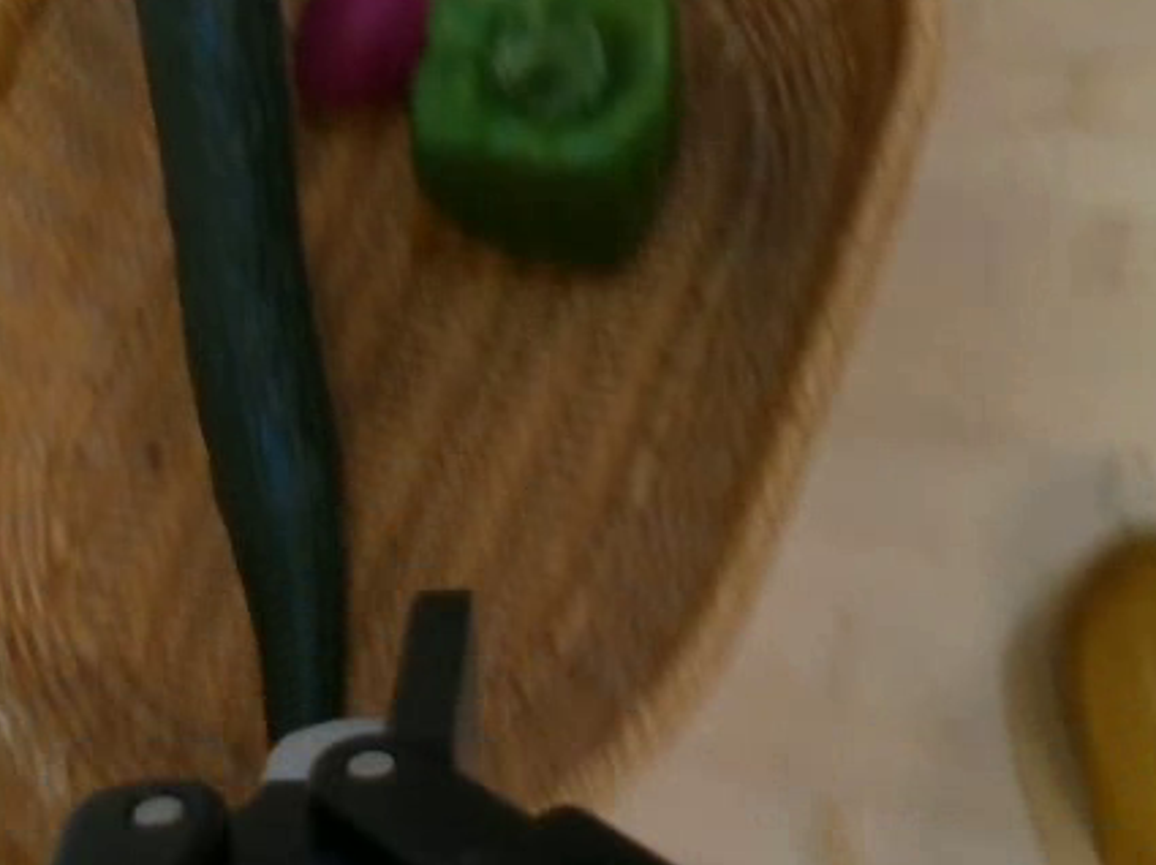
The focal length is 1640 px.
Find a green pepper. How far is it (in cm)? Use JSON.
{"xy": [548, 72], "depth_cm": 40.6}
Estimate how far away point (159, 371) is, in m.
0.490
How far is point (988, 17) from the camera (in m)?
0.479
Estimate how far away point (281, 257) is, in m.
0.437
